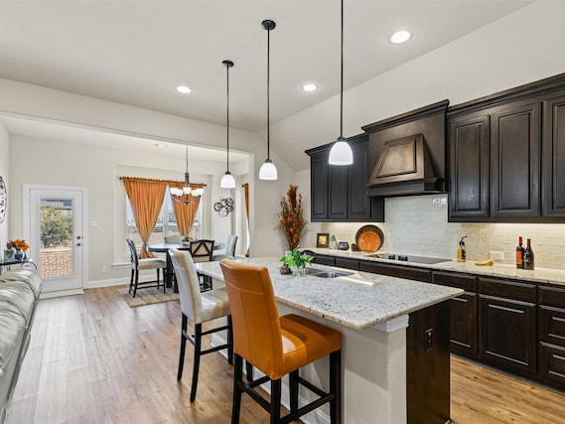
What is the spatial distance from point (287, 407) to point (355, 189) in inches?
115

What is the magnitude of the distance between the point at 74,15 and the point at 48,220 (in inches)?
194

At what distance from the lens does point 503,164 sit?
8.91ft

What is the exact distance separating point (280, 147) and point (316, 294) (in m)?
4.01

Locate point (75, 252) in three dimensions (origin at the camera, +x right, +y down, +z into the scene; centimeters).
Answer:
(-419, 83, 624)

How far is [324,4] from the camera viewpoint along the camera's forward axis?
2269 mm

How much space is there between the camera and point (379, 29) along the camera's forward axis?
2.55m

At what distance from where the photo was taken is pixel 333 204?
4.70 meters

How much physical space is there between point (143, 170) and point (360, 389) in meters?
6.92

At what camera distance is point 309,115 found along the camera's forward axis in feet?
14.6

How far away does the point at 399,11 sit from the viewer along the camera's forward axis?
7.61ft

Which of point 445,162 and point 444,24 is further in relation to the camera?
point 445,162

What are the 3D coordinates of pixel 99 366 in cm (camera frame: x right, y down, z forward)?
(-177, 151, 297)

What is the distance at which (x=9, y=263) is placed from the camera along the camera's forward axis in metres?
4.23

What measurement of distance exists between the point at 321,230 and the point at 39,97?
14.3 feet

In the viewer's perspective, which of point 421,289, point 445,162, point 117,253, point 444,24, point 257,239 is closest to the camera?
point 421,289

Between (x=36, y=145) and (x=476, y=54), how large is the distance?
7.17 m

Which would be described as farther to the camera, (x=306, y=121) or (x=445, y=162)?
(x=306, y=121)

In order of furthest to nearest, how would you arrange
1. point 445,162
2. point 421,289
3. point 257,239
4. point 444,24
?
point 257,239, point 445,162, point 444,24, point 421,289

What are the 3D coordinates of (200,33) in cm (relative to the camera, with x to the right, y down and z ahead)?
(-72, -157, 265)

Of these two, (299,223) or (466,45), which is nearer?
(466,45)

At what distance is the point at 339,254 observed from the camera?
4215 mm

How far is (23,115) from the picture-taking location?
356cm
